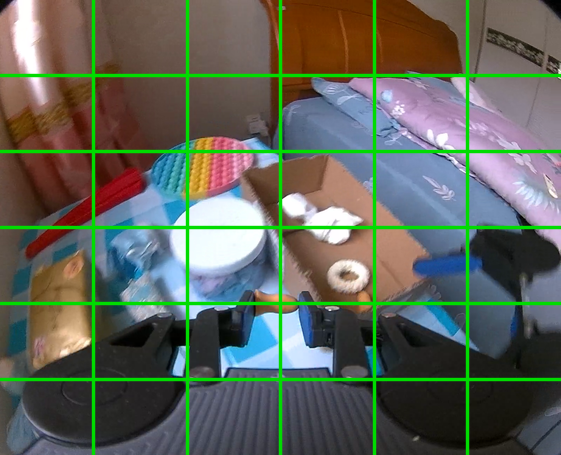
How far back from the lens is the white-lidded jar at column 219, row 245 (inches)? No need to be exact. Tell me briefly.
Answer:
10 in or so.
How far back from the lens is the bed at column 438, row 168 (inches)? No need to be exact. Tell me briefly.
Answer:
Maybe 27 in.
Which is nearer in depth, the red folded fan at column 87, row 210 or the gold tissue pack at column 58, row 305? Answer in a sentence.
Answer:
The gold tissue pack is closer to the camera.
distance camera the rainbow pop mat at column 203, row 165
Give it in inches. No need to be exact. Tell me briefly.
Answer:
Approximately 18 in.
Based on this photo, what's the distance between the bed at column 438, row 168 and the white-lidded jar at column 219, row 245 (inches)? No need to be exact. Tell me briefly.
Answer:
Roughly 29 in.
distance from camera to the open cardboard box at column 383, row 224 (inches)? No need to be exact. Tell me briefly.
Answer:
12 in, roughly.
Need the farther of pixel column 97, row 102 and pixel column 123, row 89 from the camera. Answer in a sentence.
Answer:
Pixel column 123, row 89, it's more distant.
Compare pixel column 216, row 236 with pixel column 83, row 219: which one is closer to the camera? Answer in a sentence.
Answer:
Pixel column 216, row 236 is closest.
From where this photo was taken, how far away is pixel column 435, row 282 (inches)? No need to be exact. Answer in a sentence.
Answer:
I'd estimate 25 in.
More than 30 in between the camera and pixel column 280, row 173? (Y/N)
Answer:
N
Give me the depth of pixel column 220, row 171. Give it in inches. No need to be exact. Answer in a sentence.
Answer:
The camera is 17 in from pixel column 220, row 171.
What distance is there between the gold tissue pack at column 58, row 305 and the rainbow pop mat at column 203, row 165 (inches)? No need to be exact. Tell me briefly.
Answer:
Roughly 13 in.
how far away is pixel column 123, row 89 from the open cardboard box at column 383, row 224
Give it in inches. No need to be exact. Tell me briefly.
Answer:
41 in or so.
